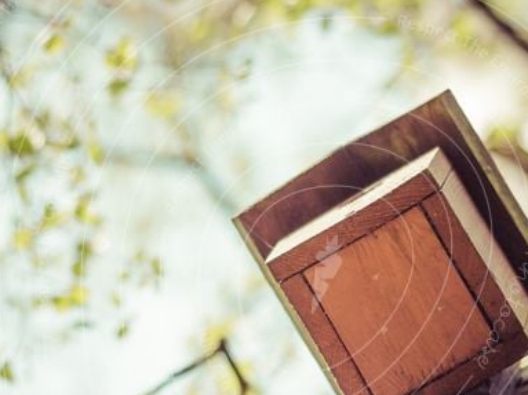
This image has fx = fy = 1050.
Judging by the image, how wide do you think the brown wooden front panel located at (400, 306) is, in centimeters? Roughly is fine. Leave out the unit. 11
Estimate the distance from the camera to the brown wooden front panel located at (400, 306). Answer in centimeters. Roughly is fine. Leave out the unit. 72
